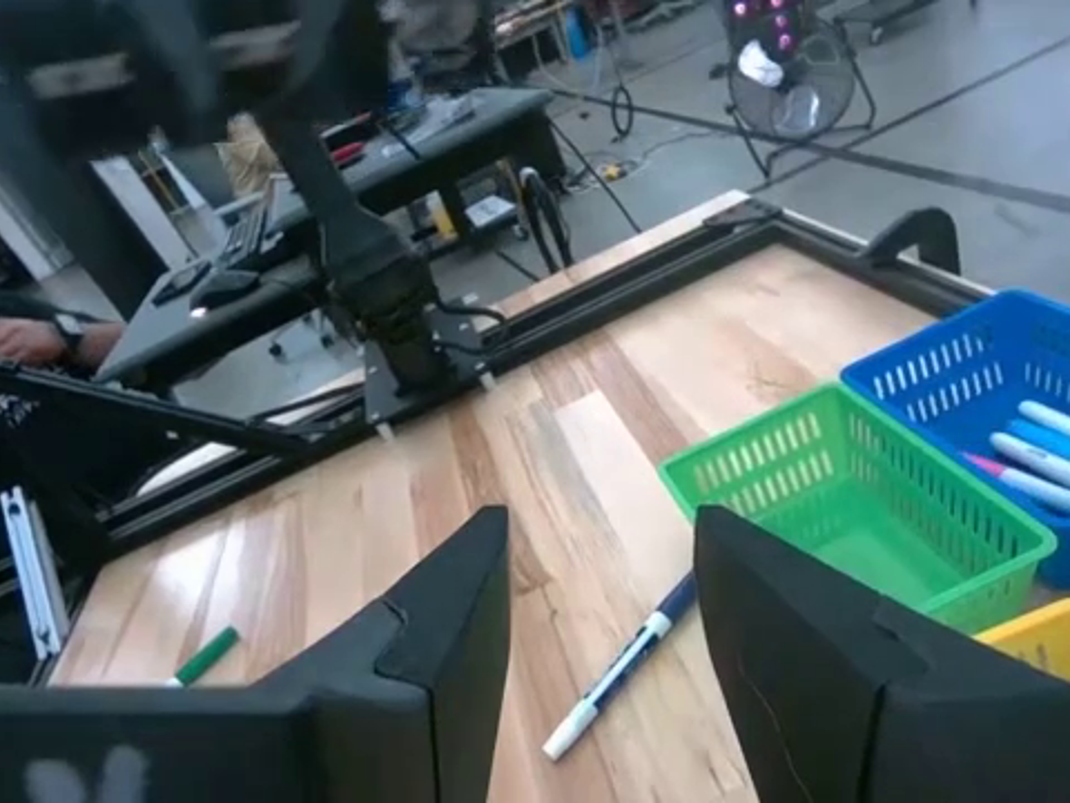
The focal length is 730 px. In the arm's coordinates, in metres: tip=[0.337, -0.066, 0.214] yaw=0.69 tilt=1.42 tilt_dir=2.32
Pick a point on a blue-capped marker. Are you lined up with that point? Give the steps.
Blue-capped marker: at (1033, 433)
Where the gripper would land if lowered vertically: below the image
Offset right in the image ≈ 0.194 m
Offset up in the image ≈ 0.233 m
Image right, in the arm's axes = (cos(yaw), sin(yaw)) = (cos(0.69), sin(0.69)) = (0.771, 0.637)
Image up, in the arm's axes = (-sin(yaw), cos(yaw)) = (-0.637, 0.771)
Move = offset right · image right + offset up · image up = 0.194 · (0.771, 0.637) + 0.233 · (-0.637, 0.771) = (0.001, 0.303) m
Target = tip + move = (0.337, -0.066) + (0.001, 0.303) = (0.338, 0.237) m
Distance to move = √(0.001² + 0.303²) = 0.303 m
Lined up (within 0.02 m)? 0.303 ≥ 0.02, so no
